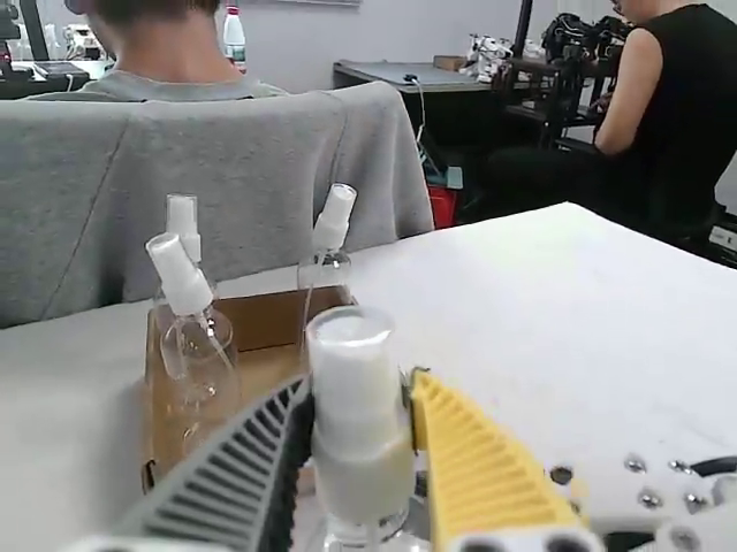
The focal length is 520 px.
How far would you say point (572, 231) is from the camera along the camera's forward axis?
2.151ft

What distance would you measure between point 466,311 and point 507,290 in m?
0.06

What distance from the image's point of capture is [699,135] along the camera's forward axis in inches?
54.12

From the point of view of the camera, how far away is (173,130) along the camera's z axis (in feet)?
1.34

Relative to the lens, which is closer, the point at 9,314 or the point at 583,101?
the point at 9,314

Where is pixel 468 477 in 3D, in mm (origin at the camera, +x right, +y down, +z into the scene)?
(17, 34, 89)

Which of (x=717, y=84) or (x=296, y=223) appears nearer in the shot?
(x=296, y=223)

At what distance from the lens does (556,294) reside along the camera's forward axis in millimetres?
520

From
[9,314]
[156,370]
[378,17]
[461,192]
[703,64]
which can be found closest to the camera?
[156,370]

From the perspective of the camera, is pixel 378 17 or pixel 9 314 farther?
pixel 378 17

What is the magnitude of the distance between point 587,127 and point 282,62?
1.30 m

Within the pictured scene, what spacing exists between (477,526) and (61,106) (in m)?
0.42

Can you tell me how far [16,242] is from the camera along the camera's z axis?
415mm

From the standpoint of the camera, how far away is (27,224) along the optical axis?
1.345 feet

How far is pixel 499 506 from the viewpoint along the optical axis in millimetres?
83

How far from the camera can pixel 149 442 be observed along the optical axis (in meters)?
0.27

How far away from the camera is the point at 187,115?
1.353 feet

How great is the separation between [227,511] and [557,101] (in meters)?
2.17

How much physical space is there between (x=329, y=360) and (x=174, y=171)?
367 millimetres

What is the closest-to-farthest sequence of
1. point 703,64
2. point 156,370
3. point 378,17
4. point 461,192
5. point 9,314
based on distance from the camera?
point 156,370, point 9,314, point 703,64, point 461,192, point 378,17

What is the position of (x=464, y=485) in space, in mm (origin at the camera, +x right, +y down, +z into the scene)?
(16, 35, 87)

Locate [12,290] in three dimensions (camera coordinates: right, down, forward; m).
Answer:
(-0.297, 0.010, 0.432)

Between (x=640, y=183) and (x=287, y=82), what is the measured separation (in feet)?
4.98
